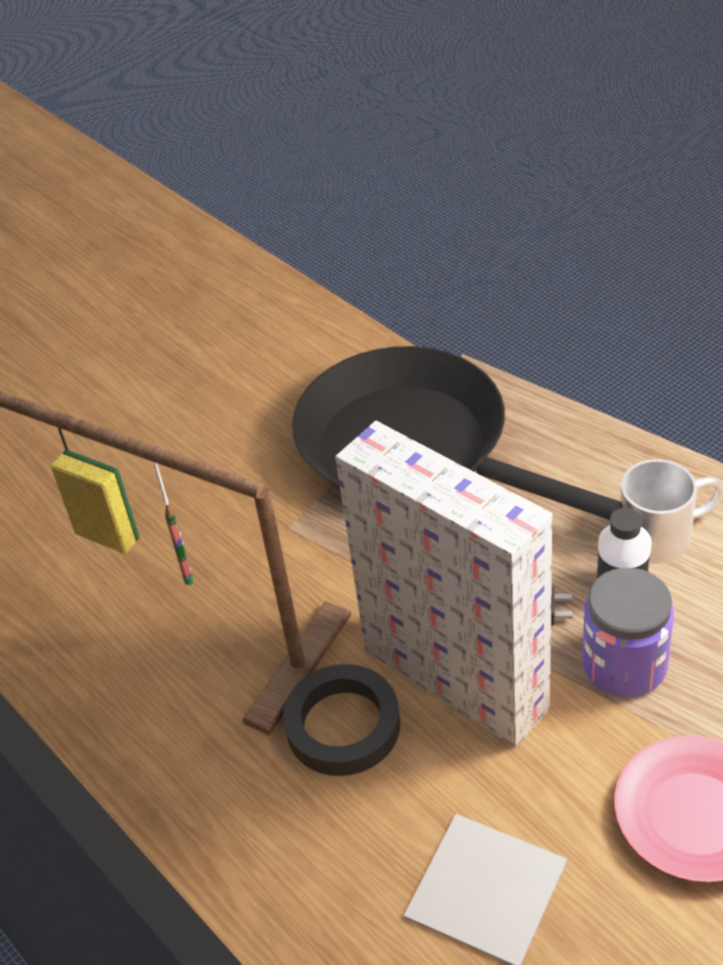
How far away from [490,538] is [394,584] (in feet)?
0.571

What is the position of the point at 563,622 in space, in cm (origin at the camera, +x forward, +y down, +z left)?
(136.5, 14.0, -20.3)

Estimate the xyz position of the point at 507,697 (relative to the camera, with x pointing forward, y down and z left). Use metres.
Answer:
(1.220, 0.193, -0.131)

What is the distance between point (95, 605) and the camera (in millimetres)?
1438

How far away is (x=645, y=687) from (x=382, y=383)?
51.8cm

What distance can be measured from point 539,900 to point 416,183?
7.048 ft

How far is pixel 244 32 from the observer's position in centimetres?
359.8

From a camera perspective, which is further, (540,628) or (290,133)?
(290,133)

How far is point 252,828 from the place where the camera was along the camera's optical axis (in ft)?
4.063

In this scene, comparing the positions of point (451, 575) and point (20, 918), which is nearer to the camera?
point (451, 575)

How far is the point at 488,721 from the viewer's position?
4.185ft

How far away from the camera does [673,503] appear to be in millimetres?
1432

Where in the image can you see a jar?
[627, 631]

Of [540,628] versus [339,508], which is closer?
[540,628]

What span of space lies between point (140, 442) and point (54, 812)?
577 mm

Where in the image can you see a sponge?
(95, 500)

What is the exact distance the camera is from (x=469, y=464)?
152.3 cm

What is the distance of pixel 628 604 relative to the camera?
48.94 inches

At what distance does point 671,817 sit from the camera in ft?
3.943
